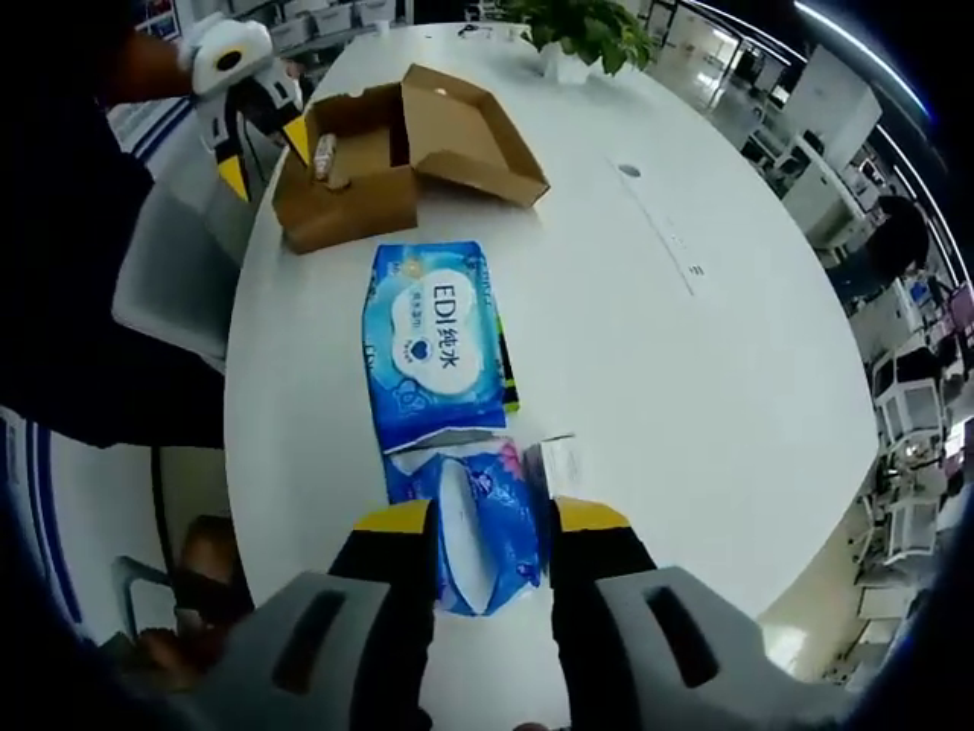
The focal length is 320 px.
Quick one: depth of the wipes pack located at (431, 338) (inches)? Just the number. 10.2
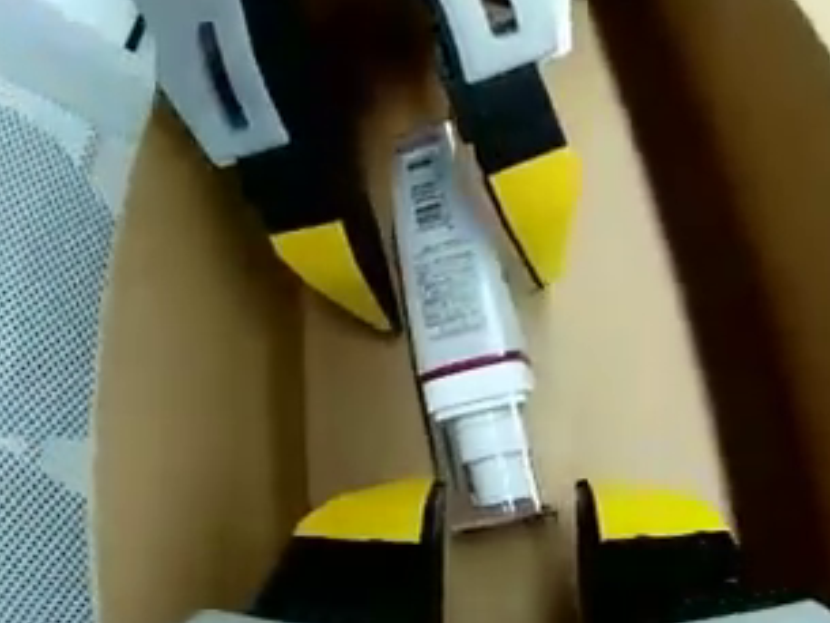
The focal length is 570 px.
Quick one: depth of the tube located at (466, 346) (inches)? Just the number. 5.4
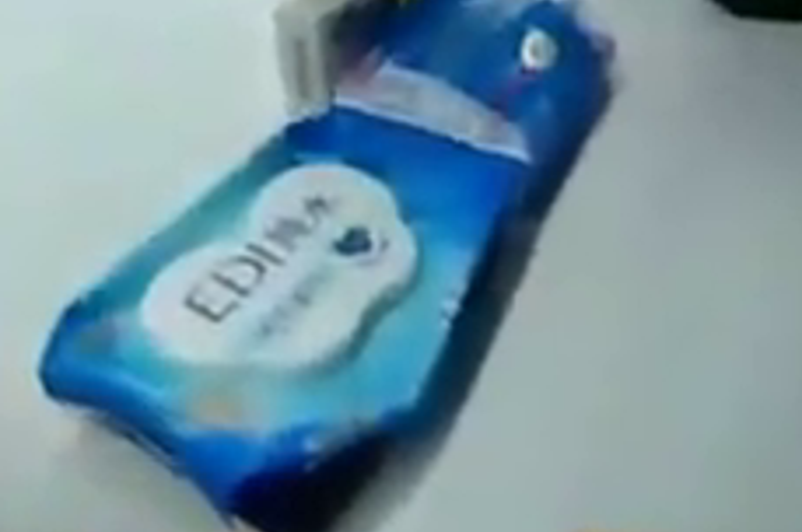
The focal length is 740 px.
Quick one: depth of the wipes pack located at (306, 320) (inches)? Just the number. 9.5
